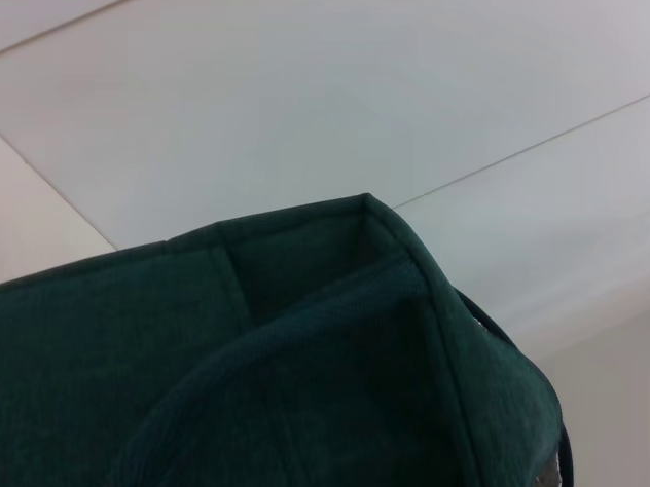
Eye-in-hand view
Give me the range from the camera to pixel (619, 435). [meters]
=> 1.594 m
Give me the range from the camera to pixel (105, 83). [meters]
=> 0.434 m
Give me the range from the camera to pixel (541, 167). [meters]
=> 0.763 m
Give me the range from the camera to pixel (599, 379). [meters]
=> 1.632 m
Give me the range from the camera to pixel (55, 238). [meters]
=> 0.458 m
Give me the range from the camera to pixel (476, 121). [meters]
=> 0.633 m
Let me check the distance from pixel (619, 435) to pixel (599, 379). [meters]
=> 0.142 m
